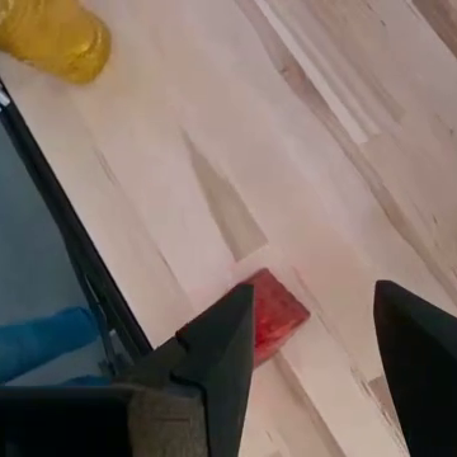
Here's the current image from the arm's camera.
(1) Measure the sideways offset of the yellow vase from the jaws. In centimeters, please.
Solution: The side-to-side move that centers the gripper on the yellow vase is 17.6 cm left.
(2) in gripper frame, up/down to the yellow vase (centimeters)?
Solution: Relative to where the jaws point in the wrist view, the yellow vase is 8.6 cm up.
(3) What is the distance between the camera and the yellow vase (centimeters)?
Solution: From where the picture was taken, the yellow vase is about 29.6 cm away.
